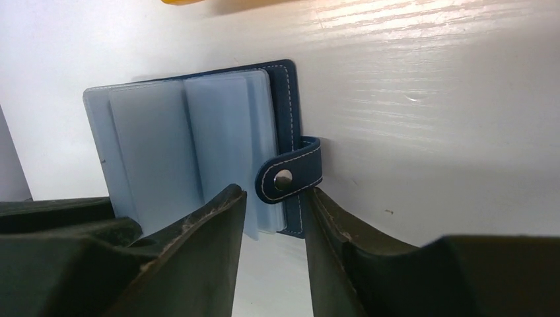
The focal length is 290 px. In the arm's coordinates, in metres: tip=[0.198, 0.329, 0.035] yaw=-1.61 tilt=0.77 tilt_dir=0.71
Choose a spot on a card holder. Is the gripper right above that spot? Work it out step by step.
Card holder: pixel (261, 84)
Where the gripper would land: (295, 177)
Gap right in the image ≈ -0.013 m
Gap up in the image ≈ 0.054 m
Image right, in the arm's axes = (cos(yaw), sin(yaw)) = (cos(-1.61), sin(-1.61)) = (-0.039, -0.999)
Image up, in the arm's axes = (-sin(yaw), cos(yaw)) = (0.999, -0.039)
Move = gap right × image right + gap up × image up = -0.013 × (-0.039, -0.999) + 0.054 × (0.999, -0.039) = (0.054, 0.011) m
New position = tip + move = (0.198, 0.329) + (0.054, 0.011) = (0.252, 0.340) m
Distance to move = √(0.054² + 0.011²) = 0.055 m
Lined up (within 0.02 m)? 0.055 ≥ 0.02, so no
